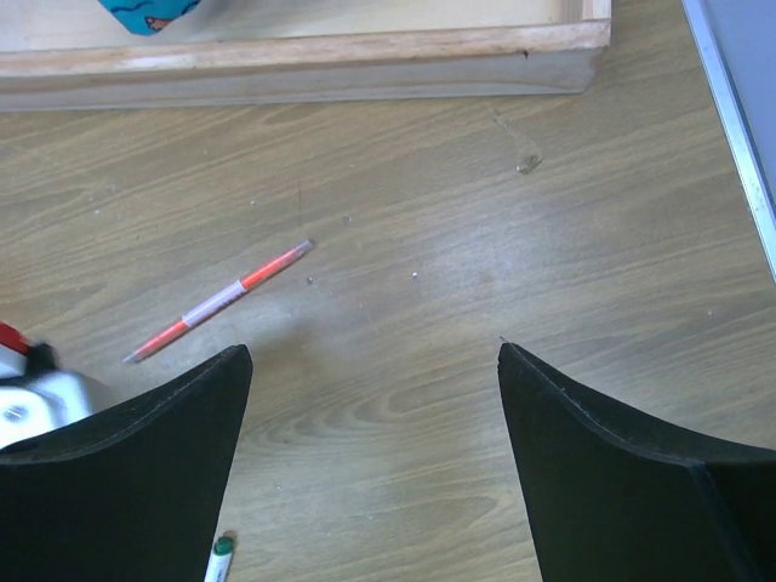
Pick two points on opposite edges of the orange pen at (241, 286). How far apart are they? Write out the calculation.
Real span ≈ 15.9 cm
Edge pixels: (128, 362), (311, 241)
Span in the image = √((311 - 128)² + (362 - 241)²) = 219 px
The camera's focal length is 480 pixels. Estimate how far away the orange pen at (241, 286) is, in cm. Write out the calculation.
Depth = focal length × real span / span in the image = 480 × 15.9 / 219 = 34.8 cm
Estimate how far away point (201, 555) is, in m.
0.110
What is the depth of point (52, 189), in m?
0.351
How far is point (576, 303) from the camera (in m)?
0.300
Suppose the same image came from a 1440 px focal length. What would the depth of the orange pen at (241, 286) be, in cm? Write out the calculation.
Depth = focal length × real span / span in the image = 1440 × 15.9 / 219 = 104.5 cm
